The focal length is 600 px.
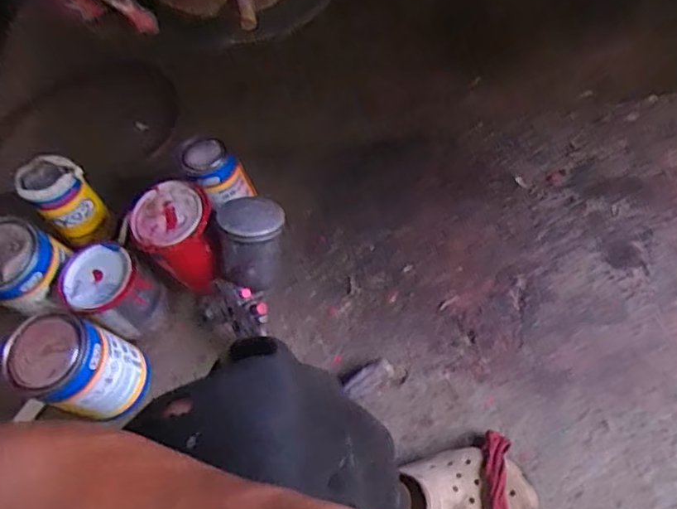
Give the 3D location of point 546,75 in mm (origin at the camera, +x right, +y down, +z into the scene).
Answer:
(426, -361, 1211)

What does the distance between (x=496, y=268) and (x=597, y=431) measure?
262 millimetres

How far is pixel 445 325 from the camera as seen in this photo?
0.81 m

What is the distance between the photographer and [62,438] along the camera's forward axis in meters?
0.28

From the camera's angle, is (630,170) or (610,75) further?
(610,75)

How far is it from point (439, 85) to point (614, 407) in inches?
30.45

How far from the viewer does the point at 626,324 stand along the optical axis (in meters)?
0.76

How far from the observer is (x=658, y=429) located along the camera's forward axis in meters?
0.68

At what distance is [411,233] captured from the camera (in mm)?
891

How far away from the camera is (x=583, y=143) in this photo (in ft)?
3.06

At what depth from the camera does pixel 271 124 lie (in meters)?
1.35

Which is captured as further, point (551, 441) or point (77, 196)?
point (77, 196)

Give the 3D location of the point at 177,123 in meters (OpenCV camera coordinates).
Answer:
(-0.325, -0.267, 1.353)

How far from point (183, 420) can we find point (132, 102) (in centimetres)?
111.2

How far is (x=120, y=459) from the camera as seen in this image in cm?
27.0

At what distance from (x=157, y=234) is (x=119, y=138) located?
64.2 cm

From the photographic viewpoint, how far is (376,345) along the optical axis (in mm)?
816

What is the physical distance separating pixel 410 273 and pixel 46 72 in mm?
841

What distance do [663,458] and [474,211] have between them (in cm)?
42.9

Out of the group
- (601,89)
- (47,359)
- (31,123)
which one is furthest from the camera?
(31,123)

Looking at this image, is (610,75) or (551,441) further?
(610,75)

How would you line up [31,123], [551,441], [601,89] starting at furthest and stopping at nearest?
[31,123]
[601,89]
[551,441]

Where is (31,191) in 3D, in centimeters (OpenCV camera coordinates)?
(-40.7, -8.1, 89.6)
